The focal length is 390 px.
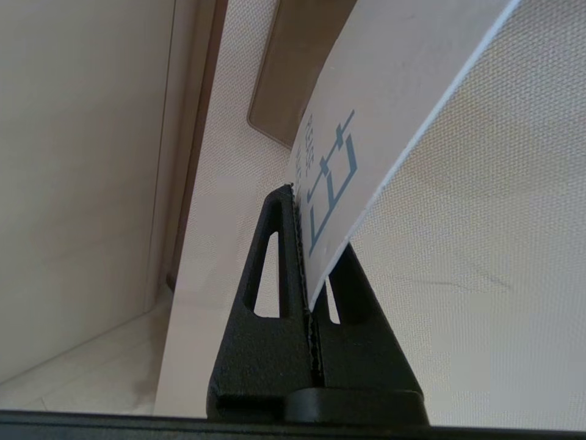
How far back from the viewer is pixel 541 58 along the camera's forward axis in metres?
0.145

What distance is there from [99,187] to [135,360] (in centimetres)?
46.8

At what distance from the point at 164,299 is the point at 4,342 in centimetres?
39.8

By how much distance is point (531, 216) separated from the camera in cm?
17.4

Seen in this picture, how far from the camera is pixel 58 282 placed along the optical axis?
0.746 meters

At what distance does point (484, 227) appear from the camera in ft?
0.611

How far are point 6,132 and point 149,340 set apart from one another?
636mm

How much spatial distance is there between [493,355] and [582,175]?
4.07 inches

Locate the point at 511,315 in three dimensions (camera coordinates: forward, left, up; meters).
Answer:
(0.196, -0.104, -0.046)

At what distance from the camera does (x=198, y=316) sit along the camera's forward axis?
361 mm

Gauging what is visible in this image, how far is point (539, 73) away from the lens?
14.8 centimetres

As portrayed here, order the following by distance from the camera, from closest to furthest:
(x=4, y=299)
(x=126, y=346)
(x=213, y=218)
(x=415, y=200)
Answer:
(x=415, y=200) → (x=213, y=218) → (x=4, y=299) → (x=126, y=346)

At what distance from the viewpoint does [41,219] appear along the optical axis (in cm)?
62.7

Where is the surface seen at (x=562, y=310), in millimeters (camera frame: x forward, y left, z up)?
(183, -118, -40)

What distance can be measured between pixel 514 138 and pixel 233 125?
0.142m

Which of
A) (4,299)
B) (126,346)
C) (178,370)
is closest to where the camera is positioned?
(178,370)

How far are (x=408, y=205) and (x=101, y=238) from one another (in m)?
0.718

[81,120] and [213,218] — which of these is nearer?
[213,218]

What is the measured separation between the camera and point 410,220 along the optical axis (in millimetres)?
202

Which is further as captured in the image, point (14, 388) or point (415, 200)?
point (14, 388)

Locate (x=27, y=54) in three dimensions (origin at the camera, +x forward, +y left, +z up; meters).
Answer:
(0.467, 0.339, 0.211)

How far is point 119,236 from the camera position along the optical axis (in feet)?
2.622

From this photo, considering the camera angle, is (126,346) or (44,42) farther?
(126,346)
